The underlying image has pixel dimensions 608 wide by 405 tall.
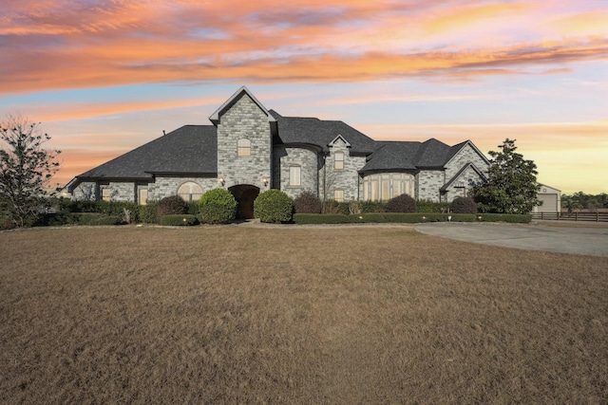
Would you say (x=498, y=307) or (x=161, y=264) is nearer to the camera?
(x=498, y=307)

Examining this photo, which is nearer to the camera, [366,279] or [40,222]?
[366,279]

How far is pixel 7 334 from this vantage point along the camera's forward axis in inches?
248

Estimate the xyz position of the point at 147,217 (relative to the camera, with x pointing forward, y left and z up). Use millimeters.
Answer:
(27641, 11532, -1122)

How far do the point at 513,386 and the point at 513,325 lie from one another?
2192mm

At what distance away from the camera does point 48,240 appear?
60.4 feet

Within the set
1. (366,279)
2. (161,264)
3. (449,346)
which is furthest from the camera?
(161,264)

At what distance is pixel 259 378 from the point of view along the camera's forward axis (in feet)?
16.0

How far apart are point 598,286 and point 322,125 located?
3351 centimetres

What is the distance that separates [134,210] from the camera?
2844 cm

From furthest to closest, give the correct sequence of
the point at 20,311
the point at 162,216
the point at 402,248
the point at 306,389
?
the point at 162,216 > the point at 402,248 > the point at 20,311 > the point at 306,389

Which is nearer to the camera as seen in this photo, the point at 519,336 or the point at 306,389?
the point at 306,389

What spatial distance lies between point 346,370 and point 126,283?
6661 millimetres

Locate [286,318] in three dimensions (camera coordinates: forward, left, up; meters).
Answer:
(6.86, 0.32, -2.12)

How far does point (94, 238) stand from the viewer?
1878 centimetres

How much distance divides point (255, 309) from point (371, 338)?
242cm

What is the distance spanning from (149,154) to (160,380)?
33.5 m

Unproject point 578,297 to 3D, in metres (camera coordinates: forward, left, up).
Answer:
(8.17, -5.98, -2.07)

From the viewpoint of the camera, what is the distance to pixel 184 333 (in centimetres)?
626

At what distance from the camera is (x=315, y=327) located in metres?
6.44

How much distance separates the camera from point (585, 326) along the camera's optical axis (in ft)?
21.5

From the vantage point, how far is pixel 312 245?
15.9 meters

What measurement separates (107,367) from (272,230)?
16.6 meters
